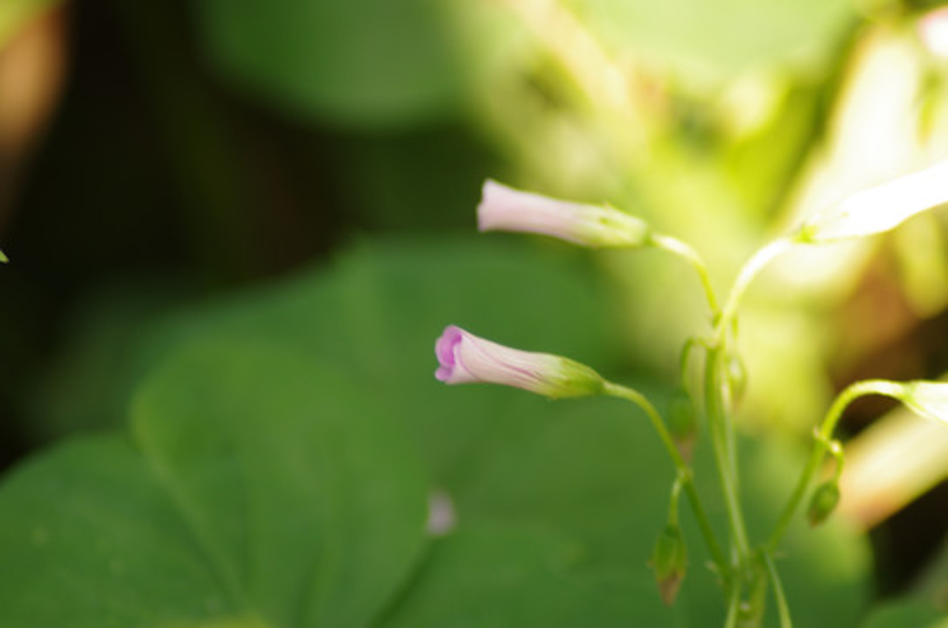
How far back from the lens is the green stem at (725, 454)?
Options: 8.2 cm | 13.5 cm
13.5 cm
Let me know the length of the flower tube at (557, 218).
1.4 cm
